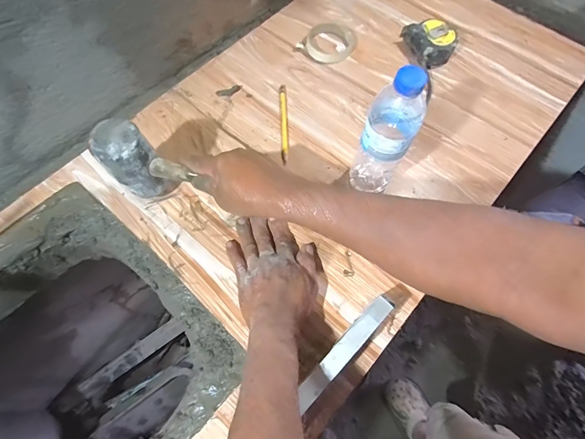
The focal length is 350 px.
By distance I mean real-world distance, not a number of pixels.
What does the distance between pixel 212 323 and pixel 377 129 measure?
334mm

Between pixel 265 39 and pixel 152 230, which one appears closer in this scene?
pixel 152 230

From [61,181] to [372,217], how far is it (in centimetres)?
49.8

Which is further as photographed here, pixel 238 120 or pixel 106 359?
pixel 106 359

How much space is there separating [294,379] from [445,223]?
0.208 meters

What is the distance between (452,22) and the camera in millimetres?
735

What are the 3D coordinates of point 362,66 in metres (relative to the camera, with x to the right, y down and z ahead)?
(0.133, -0.292, 0.662)

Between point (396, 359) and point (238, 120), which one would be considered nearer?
point (238, 120)

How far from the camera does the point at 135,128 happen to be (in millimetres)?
424

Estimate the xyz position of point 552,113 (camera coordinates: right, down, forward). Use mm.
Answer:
(466, -190, 622)

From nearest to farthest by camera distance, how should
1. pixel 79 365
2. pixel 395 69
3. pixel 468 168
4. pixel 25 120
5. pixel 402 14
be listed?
1. pixel 25 120
2. pixel 468 168
3. pixel 395 69
4. pixel 402 14
5. pixel 79 365

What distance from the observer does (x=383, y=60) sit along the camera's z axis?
0.671m

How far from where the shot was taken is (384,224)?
1.043 feet

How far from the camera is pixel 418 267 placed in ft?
1.033

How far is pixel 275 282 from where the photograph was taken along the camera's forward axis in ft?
1.440

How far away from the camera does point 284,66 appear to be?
65.8 centimetres

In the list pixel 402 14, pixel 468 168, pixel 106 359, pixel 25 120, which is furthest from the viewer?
pixel 106 359

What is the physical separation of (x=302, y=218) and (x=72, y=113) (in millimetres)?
428

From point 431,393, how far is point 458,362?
15.7 cm

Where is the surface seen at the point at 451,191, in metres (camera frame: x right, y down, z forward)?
(0.253, -0.044, 0.552)

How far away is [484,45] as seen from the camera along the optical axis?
700 mm

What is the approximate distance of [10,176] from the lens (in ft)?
1.750

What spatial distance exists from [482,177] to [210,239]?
0.442 m
